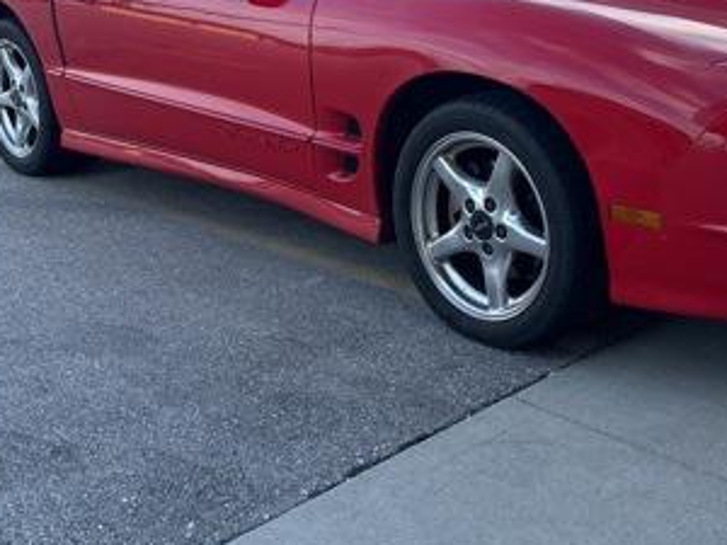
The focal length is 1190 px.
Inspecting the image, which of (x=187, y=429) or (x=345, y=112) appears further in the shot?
(x=345, y=112)

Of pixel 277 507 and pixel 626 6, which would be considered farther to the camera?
pixel 626 6

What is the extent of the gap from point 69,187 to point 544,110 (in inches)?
106

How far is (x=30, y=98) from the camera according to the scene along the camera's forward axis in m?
5.13

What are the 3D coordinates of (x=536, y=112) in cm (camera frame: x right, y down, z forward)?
(45, -41, 305)

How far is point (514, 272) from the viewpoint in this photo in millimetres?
3298

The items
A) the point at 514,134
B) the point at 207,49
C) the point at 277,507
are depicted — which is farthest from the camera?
the point at 207,49

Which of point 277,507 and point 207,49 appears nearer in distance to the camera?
point 277,507

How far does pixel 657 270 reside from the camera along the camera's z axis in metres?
2.86

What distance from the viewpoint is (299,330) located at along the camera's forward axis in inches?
137

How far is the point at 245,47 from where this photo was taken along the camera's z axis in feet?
12.5

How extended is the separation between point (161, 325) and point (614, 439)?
142 centimetres

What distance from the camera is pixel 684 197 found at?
2.74m

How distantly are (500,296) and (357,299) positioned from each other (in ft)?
1.98

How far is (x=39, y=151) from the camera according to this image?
5.14 m

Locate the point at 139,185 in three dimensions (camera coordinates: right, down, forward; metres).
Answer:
(-0.93, -0.37, 5.14)

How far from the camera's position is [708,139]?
267 centimetres

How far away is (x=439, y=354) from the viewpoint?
328 centimetres

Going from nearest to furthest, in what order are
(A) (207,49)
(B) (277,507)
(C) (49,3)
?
1. (B) (277,507)
2. (A) (207,49)
3. (C) (49,3)

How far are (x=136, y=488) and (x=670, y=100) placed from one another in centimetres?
147

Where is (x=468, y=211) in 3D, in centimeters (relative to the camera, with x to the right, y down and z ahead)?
(29, -17, 326)

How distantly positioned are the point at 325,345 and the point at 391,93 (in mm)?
728

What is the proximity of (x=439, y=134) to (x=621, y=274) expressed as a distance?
655mm
